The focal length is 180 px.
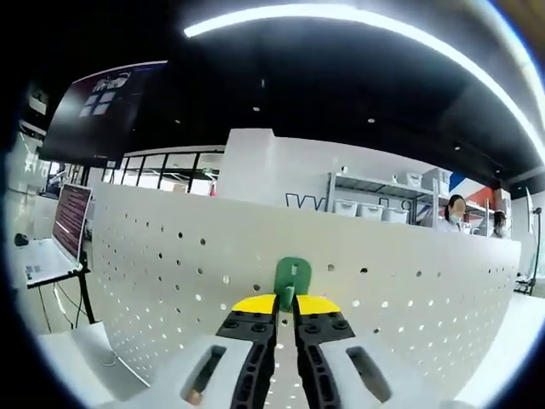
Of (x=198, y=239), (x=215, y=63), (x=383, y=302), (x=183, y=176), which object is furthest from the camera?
(x=183, y=176)

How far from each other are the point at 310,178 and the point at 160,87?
9.126ft

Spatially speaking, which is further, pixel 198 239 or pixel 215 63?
pixel 215 63

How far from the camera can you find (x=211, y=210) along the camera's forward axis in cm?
13.7

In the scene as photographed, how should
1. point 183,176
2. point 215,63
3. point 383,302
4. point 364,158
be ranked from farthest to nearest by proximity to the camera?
point 183,176, point 364,158, point 215,63, point 383,302

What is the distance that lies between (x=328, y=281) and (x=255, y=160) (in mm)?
2696

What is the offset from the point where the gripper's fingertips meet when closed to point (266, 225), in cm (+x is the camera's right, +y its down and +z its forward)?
(-2.3, -4.4, 0.1)

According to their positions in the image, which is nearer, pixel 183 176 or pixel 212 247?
pixel 212 247

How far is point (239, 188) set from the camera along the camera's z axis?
261.4 centimetres

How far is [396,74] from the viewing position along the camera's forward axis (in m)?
1.237

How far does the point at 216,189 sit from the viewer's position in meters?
2.649

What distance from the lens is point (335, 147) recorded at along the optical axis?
270.9 cm

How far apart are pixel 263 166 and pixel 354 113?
1.533m

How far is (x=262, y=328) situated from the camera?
65 mm

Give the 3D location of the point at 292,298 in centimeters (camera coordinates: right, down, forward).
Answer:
(0.7, 6.3, 11.6)

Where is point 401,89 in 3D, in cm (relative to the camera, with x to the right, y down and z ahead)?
(137.5, -139.9, 139.7)

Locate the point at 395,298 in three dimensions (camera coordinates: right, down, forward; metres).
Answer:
(0.088, 0.070, 0.108)

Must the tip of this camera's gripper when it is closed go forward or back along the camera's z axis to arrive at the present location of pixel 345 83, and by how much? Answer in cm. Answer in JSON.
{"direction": "forward", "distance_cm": 148.3}

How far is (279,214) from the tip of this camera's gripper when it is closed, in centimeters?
5.4

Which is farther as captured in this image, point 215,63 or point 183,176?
point 183,176

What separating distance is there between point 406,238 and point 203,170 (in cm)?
393.9

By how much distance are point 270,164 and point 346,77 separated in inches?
66.39

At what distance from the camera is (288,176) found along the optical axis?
2.725 metres

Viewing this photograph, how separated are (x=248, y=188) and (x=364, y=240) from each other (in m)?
2.571

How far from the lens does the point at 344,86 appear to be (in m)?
1.667

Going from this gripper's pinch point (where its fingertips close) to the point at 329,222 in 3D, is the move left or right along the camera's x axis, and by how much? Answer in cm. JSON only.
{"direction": "right", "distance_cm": 2.1}

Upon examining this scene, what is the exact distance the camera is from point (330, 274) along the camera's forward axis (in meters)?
0.119
